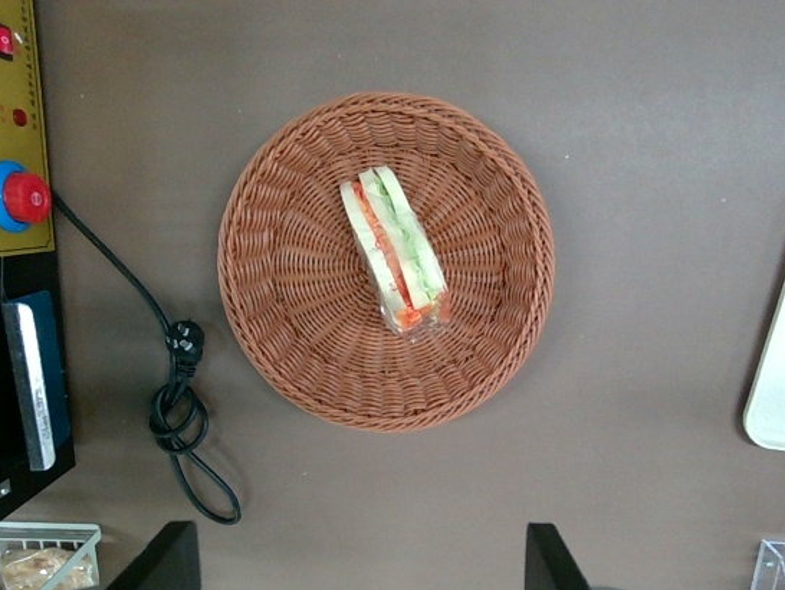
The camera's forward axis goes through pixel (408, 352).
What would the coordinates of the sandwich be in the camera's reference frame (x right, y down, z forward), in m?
(-0.010, -0.077, 0.440)
